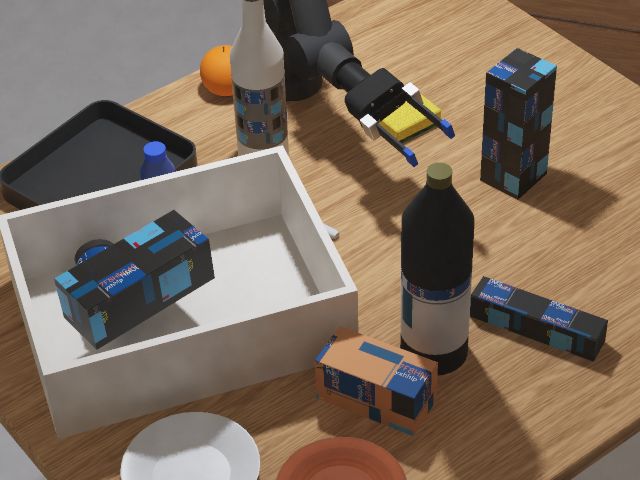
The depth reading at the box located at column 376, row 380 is 6.3 feet.
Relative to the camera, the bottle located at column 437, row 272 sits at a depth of 6.2 feet.
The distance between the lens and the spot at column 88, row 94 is 13.1 feet.
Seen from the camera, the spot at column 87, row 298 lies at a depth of 6.4 feet.
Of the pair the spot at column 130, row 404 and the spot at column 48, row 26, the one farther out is the spot at column 48, row 26.
